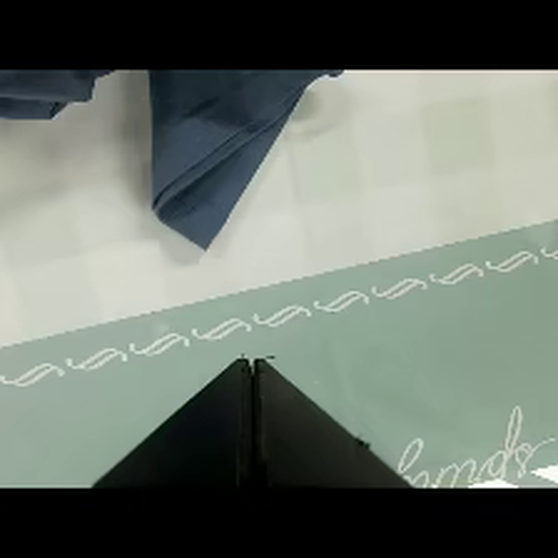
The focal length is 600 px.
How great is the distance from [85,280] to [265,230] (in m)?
0.101

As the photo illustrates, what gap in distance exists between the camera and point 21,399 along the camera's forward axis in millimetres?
323

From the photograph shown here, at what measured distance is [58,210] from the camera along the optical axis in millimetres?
315

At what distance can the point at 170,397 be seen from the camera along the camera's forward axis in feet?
1.098

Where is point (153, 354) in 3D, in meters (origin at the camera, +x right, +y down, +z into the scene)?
(-0.059, 0.037, 0.331)

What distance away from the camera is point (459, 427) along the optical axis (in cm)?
36.3

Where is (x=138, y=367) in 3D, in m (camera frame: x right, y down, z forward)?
(-0.067, 0.044, 0.331)

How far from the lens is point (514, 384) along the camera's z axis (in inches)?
14.36

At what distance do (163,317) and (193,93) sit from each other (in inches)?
4.71

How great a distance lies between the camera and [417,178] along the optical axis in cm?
34.1

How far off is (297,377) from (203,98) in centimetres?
16.2

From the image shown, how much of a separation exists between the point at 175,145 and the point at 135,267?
0.069 m

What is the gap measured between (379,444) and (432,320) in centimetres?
8.1

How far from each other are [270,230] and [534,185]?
0.159 m

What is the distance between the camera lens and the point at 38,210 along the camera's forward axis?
314mm

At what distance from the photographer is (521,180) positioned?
13.80 inches

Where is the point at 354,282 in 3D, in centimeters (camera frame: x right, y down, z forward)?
(5.4, -0.3, 34.4)

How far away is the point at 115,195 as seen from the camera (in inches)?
12.53
